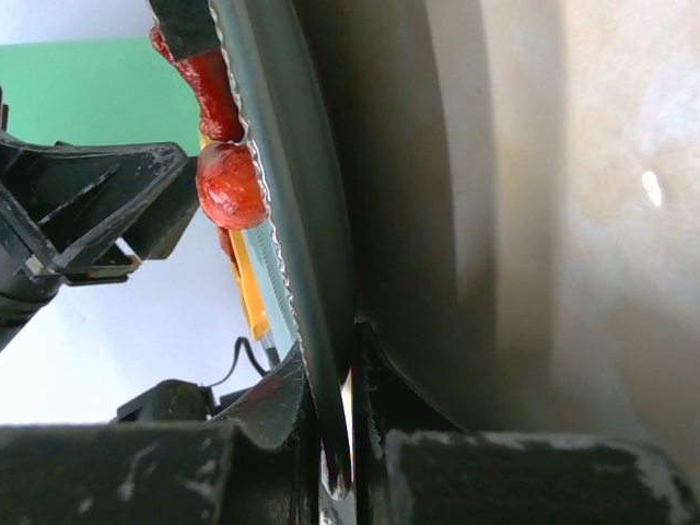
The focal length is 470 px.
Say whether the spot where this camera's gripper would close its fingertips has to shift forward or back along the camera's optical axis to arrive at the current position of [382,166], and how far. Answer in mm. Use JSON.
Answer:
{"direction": "back", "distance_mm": 41}

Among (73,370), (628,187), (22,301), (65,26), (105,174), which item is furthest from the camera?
(73,370)

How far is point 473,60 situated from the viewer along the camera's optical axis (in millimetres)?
69

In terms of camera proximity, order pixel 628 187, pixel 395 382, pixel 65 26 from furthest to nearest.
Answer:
pixel 65 26, pixel 395 382, pixel 628 187

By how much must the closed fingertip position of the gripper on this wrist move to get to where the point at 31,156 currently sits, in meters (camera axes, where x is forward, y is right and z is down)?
(0.099, -0.165, -0.077)

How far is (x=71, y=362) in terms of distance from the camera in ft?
2.255

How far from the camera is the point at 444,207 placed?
8.7cm

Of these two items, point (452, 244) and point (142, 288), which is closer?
point (452, 244)

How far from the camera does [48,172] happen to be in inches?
9.86

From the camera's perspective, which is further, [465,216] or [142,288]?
[142,288]

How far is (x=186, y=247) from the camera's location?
2.343 feet

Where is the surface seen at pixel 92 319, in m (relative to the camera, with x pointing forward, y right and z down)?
(0.688, -0.376, 0.084)

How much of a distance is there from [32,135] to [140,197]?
52.3 centimetres

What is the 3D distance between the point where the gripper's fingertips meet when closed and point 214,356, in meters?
0.650

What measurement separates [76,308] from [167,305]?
12.5cm

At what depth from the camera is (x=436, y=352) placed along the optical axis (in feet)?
0.358

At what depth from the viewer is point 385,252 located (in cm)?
12.1

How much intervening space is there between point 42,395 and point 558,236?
804mm

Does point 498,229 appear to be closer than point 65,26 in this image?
Yes

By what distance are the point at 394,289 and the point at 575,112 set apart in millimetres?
74

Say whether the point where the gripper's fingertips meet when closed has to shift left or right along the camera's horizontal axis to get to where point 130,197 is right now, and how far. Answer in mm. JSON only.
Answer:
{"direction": "left", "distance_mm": 110}

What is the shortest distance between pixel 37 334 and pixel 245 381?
303 mm

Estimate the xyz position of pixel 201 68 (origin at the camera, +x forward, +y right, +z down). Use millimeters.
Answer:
(174, -54, -71)

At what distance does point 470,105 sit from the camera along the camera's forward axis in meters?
0.072

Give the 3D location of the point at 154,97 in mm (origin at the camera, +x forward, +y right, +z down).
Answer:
(673, -278, -234)

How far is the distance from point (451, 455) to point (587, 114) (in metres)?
0.041

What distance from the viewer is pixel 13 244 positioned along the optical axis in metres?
0.246
